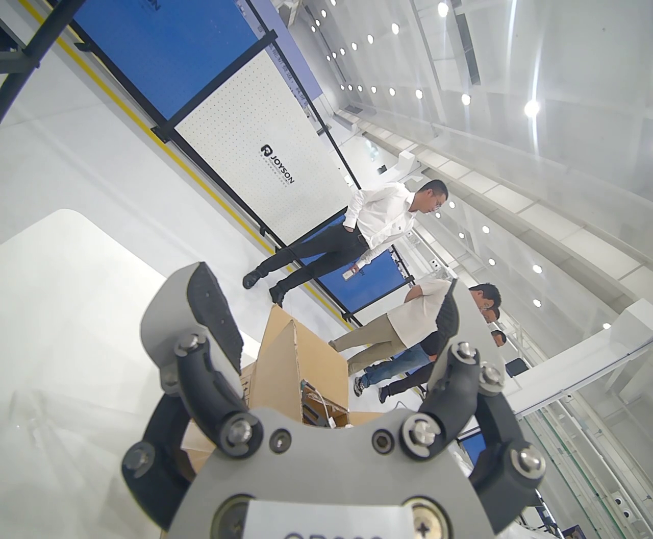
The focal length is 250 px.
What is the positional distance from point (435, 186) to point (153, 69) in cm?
244.7

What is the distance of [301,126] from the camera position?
214.1cm

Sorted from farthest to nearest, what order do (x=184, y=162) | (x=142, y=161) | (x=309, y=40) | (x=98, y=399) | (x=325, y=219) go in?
(x=309, y=40) > (x=325, y=219) > (x=184, y=162) > (x=142, y=161) > (x=98, y=399)

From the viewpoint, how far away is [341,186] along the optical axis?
253.8 centimetres

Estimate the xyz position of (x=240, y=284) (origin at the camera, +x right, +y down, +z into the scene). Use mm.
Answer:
(-704, 111, 1872)

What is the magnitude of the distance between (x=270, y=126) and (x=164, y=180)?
3.253 ft

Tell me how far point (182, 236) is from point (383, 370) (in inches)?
96.82

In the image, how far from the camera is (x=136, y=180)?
4.897 feet

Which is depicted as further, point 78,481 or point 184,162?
point 184,162

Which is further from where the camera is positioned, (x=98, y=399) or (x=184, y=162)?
(x=184, y=162)

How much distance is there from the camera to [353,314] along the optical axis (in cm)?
362.7

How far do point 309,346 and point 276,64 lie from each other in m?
2.263

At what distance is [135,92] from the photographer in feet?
6.100

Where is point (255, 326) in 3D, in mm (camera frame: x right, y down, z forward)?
(-547, 411, 1737)

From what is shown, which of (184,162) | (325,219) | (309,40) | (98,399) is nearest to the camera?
(98,399)

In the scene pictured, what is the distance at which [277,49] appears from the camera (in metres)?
1.808

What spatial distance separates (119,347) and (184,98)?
2.366 meters

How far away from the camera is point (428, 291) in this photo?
82.00 inches

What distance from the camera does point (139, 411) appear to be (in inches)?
13.90

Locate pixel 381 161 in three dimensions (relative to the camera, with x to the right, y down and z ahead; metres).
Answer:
(1.253, -2.711, 6.066)

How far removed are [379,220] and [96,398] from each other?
1927 mm

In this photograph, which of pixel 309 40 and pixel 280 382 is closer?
pixel 280 382

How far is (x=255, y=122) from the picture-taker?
2.081 m
